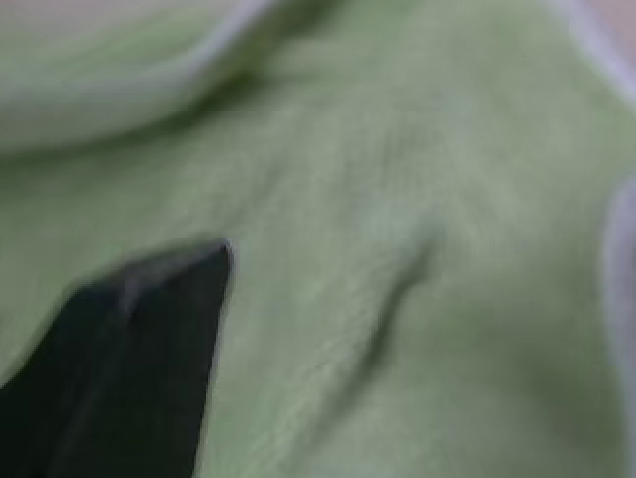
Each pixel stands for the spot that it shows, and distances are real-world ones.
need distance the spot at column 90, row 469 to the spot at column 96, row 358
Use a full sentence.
As the crow flies, the spot at column 90, row 469 to the spot at column 96, row 358 is 0.9 cm.
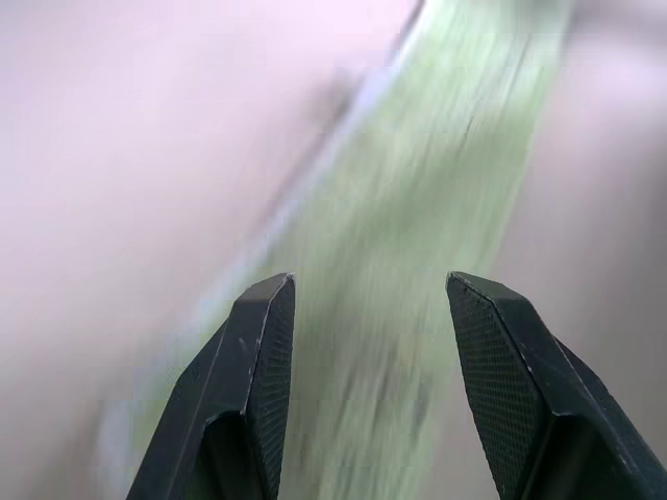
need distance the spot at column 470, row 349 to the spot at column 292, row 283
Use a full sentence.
As the crow flies, the spot at column 470, row 349 to the spot at column 292, row 283 is 4.6 cm.
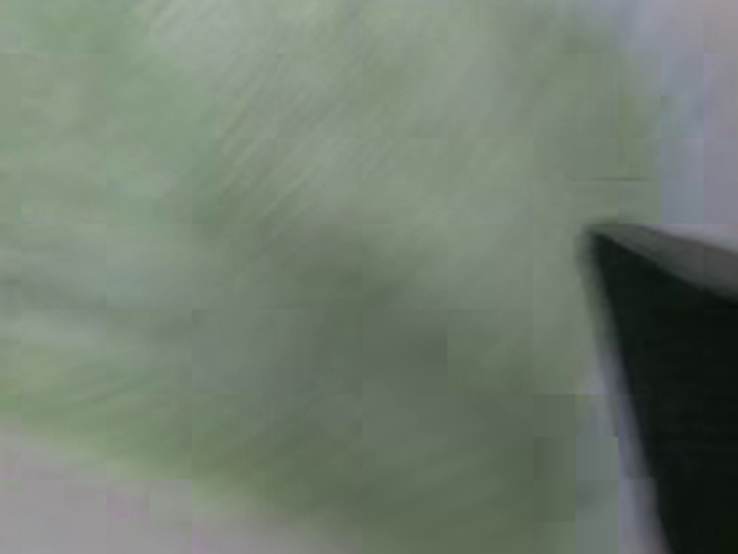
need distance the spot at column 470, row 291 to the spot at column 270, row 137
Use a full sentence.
As the crow flies, the spot at column 470, row 291 to the spot at column 270, row 137 is 4.4 cm.
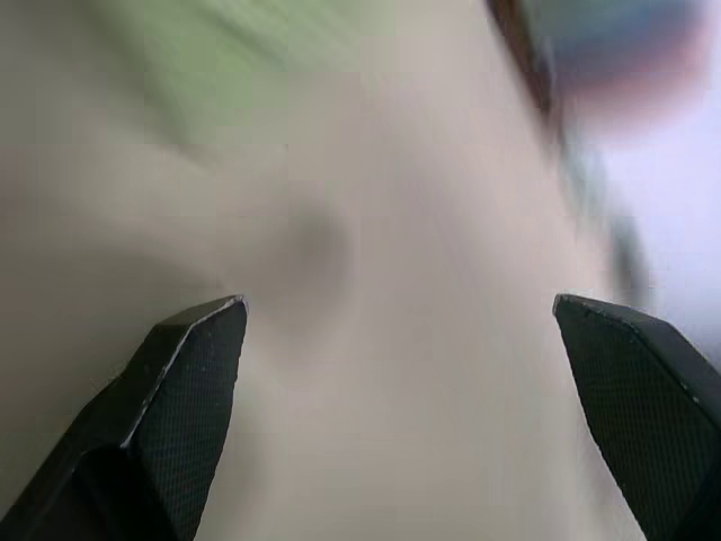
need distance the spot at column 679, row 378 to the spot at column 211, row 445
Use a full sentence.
As the crow flies, the spot at column 679, row 378 to the spot at column 211, row 445 is 7.4 cm.
